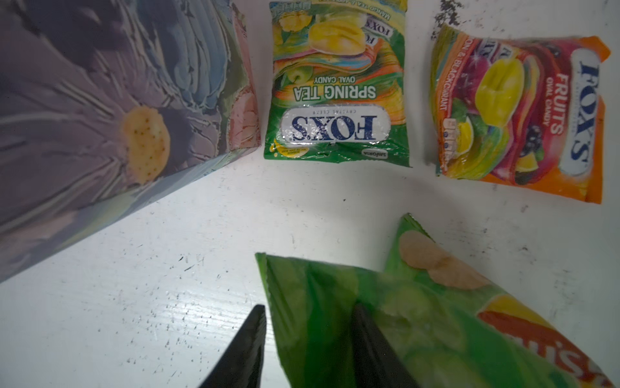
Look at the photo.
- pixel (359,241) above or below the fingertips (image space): above
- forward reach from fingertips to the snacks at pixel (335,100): 0.141 m
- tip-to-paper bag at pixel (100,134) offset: 0.061 m to the left; 0.073 m up; 0.000 m forward
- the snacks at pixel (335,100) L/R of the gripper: right
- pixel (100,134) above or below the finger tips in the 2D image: above
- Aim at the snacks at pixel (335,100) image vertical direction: up
